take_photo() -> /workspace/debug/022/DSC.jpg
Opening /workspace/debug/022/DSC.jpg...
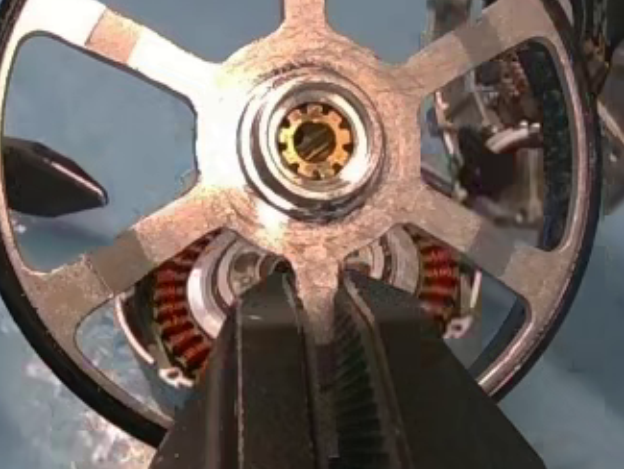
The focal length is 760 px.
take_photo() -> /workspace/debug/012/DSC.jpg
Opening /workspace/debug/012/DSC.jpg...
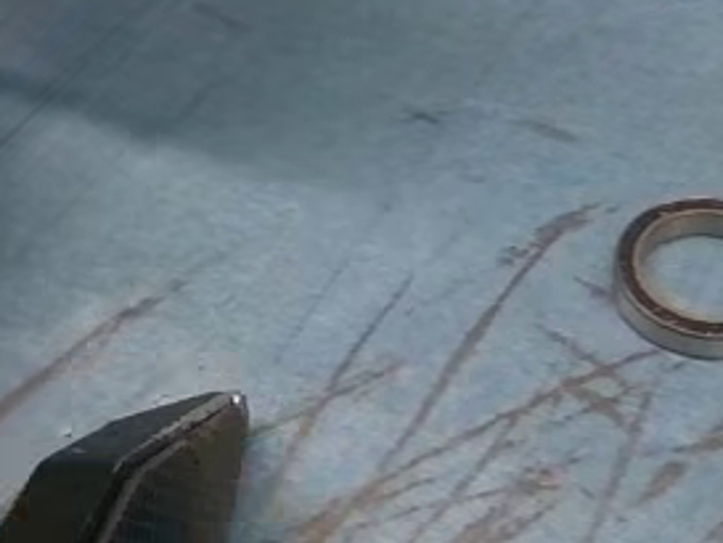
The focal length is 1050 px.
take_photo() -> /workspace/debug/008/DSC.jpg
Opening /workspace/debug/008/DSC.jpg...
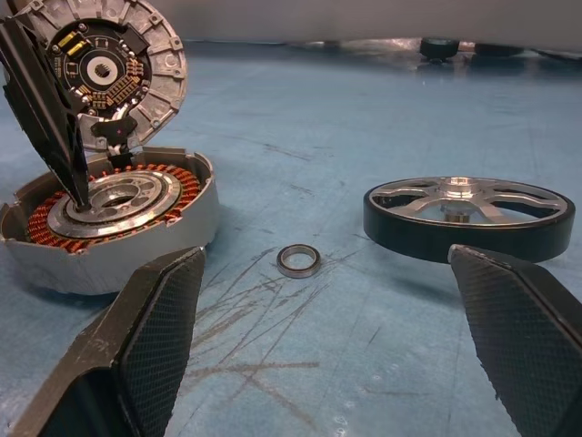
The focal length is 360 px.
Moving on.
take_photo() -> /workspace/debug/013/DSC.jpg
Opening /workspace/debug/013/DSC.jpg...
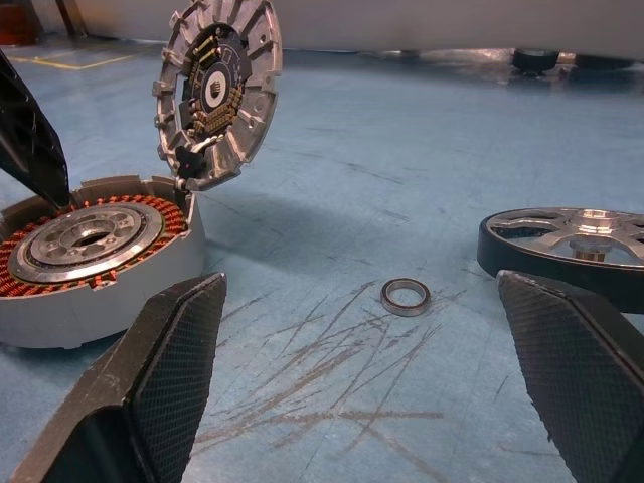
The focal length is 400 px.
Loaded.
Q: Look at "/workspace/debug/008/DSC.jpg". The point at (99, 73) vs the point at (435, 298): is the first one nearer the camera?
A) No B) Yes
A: A
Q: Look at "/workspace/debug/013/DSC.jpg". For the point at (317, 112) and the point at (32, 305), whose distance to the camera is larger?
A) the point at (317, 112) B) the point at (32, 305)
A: A
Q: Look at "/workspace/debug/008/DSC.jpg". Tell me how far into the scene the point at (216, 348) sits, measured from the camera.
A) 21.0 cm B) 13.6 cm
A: B
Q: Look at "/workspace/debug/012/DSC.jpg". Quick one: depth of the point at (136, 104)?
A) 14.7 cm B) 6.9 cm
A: A
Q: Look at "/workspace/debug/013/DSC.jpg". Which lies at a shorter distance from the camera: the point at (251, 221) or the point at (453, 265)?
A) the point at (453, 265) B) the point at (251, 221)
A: A
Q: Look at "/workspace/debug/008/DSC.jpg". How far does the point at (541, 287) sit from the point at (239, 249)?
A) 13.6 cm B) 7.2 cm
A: A
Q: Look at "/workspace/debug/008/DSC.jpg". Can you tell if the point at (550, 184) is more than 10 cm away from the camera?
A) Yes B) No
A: A
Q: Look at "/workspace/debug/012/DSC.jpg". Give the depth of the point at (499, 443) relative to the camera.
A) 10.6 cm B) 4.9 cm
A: A
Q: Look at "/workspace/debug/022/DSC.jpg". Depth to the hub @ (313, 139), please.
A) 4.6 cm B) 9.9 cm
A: B
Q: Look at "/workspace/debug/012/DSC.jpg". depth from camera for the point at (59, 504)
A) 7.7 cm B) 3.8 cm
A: A
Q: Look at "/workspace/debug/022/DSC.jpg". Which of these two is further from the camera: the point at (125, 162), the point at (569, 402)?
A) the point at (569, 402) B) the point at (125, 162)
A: B
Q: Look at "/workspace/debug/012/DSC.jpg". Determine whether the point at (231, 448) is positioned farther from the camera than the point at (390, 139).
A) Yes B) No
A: B
